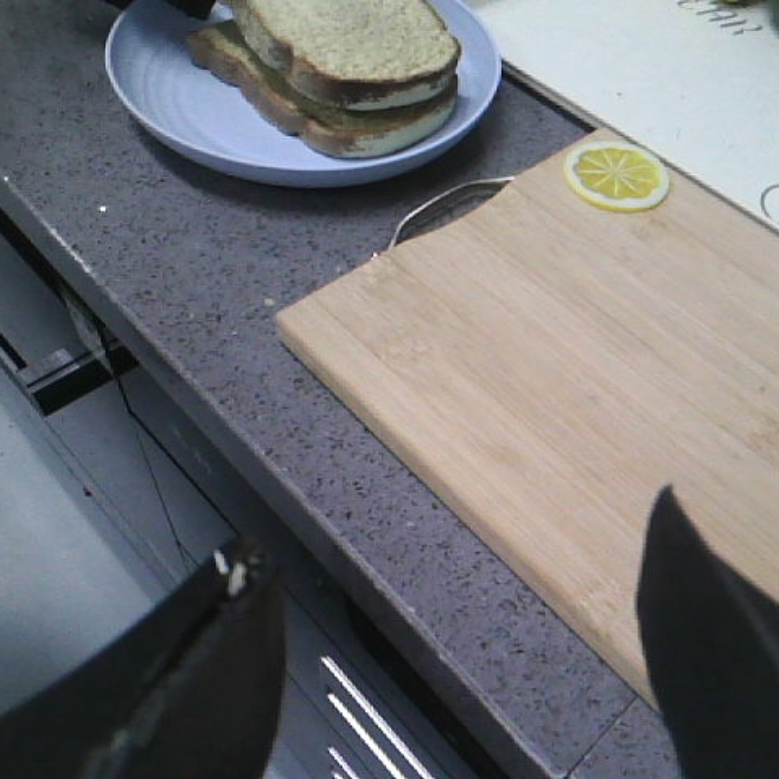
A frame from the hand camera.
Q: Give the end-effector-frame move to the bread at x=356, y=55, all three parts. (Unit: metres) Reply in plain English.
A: Should be 0.050 meters to the left, 0.078 meters up and 0.356 meters forward.
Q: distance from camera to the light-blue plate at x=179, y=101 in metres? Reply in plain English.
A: The camera is 0.470 meters from the light-blue plate.
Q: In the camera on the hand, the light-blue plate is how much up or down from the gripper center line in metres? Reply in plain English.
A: A correction of 0.053 meters up.
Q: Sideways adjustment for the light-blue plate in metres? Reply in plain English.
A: About 0.158 meters to the left.
